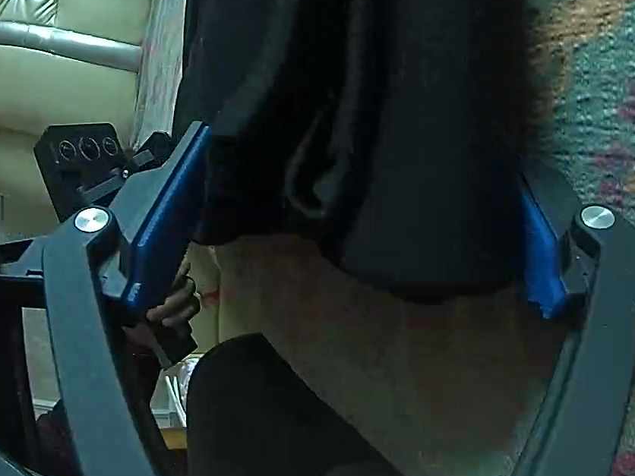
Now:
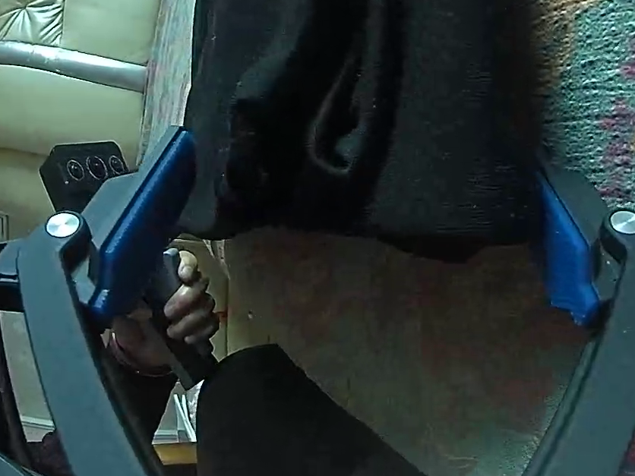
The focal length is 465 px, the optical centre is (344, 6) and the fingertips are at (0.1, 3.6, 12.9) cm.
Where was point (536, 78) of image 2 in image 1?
[529, 109]
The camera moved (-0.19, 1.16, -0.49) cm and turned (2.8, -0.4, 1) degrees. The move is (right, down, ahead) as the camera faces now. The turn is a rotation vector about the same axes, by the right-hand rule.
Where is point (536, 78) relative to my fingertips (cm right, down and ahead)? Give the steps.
Match in image 1: (529, 109)
Lens distortion: large, but it mostly cancels out here
With the camera's turn undone = (529, 109) rotated by (-2.8, 0.4, -1) degrees = (537, 130)
Disparity in y = 130 - 78 = 52 px
Pixels from centre = 130 - 6 = 124 px
Depth = (focal length * move down - pixels from centre * move ahead) / disparity = (465 * 1.16 - 124 * (-0.49)) / 52 = (539.4 - (-60.76)) / 52 = 600.16 / 52 = 11.5 cm
Right of the camera ~ 5.1 cm
Down from the camera ~ 1.9 cm
From the fingertips = (right, down, depth) - fingertips = (5.1, 1.9, 11.5) - (0.1, 3.6, 12.9) = (5.0, -1.7, -1.4) cm
Between the fingers? no
